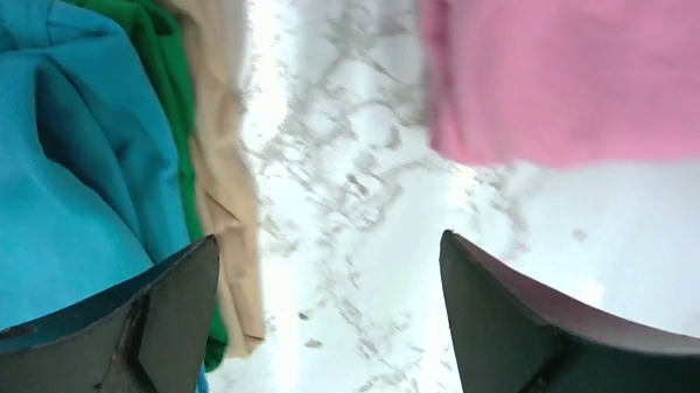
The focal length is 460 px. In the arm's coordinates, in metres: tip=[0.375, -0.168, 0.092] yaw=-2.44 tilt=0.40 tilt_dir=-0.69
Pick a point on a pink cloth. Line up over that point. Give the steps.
Pink cloth: pixel (558, 11)
Where the gripper would land: (342, 146)
Error right in the picture: about 0.075 m
Error up in the picture: about 0.067 m
Picture right, in the arm's axes = (cos(yaw), sin(yaw)) = (cos(-2.44), sin(-2.44)) = (-0.764, -0.645)
Picture up, in the arm's axes = (-sin(yaw), cos(yaw)) = (0.645, -0.764)
Move = error right * picture right + error up * picture up = 0.075 * (-0.764, -0.645) + 0.067 * (0.645, -0.764) = (-0.014, -0.100) m
Target = tip + move = (0.375, -0.168) + (-0.014, -0.100) = (0.361, -0.268) m
Distance to move = sqrt((-0.014)^2 + (-0.100)^2) = 0.101 m
Lined up before moving (within 0.02 m)? 0.101 >= 0.02, so no
